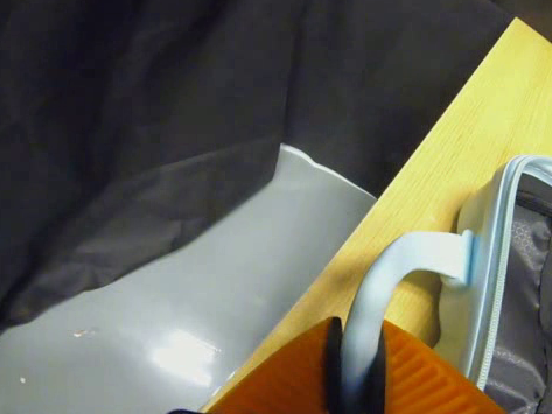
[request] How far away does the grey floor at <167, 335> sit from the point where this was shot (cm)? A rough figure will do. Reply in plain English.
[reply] Measured from the camera, the grey floor at <167, 335> is 81 centimeters away.
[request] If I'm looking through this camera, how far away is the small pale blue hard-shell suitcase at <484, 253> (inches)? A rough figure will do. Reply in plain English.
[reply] From where the picture was taken, the small pale blue hard-shell suitcase at <484, 253> is about 6 inches away.
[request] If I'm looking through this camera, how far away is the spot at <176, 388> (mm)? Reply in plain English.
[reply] From where the picture was taken, the spot at <176, 388> is about 753 millimeters away.
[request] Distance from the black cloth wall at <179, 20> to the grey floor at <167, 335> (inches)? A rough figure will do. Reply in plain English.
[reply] The actual distance between the grey floor at <167, 335> and the black cloth wall at <179, 20> is close to 29 inches.
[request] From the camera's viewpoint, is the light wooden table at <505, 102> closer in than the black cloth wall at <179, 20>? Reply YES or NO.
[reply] YES
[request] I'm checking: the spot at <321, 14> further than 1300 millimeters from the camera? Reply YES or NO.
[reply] NO
